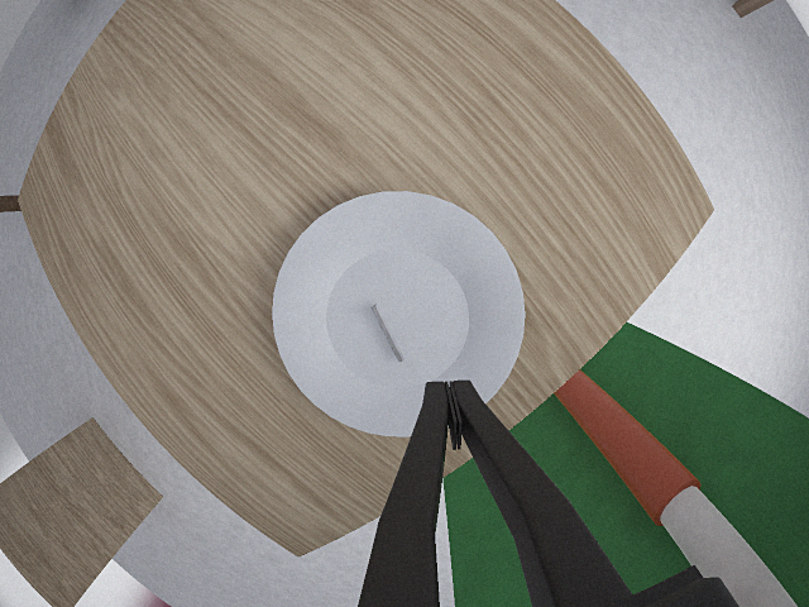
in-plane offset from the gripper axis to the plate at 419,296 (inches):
left by 0.4, up by 0.8
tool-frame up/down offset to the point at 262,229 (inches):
up by 3.0
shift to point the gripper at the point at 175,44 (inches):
left by 10.6, up by 11.7
